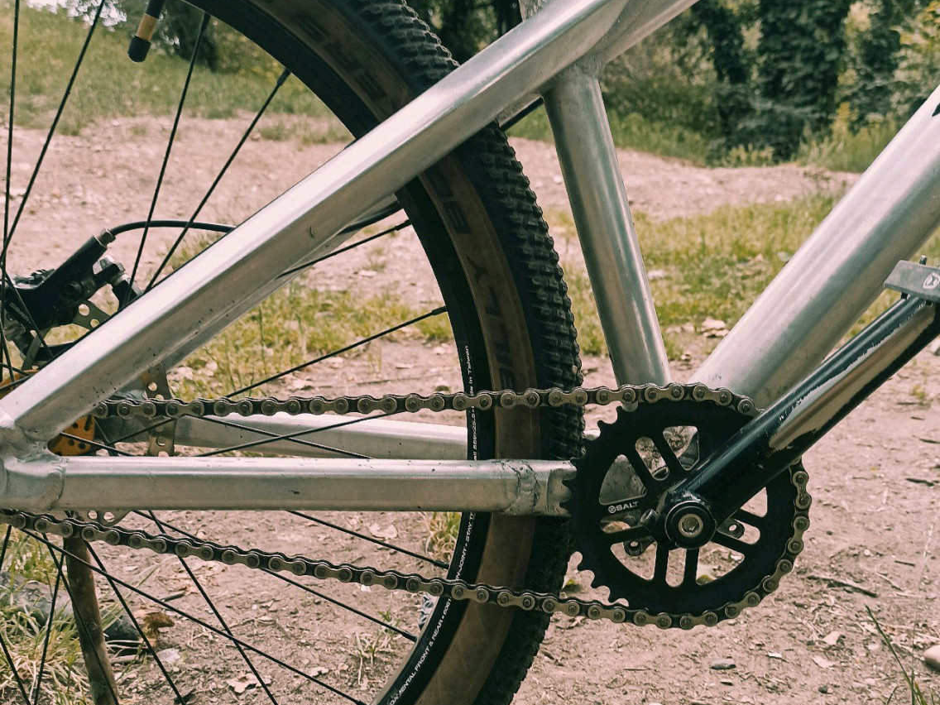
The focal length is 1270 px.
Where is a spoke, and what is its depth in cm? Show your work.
Pixel: (232, 640)
Endpoints: (41, 539), (367, 704)
Size in pixels = √((367 − 41)² + (704 − 539)²) = 365 px
True size ≈ 22.4 cm
Distance from the camera = focal length × true size / size in pixels = 1270 × 22.4 / 365 = 77.9 cm
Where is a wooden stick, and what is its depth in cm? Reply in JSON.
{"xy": [93, 649], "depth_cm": 79.7}
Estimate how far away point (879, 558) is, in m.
1.122
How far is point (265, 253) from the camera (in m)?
0.617
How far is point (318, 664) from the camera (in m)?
0.970
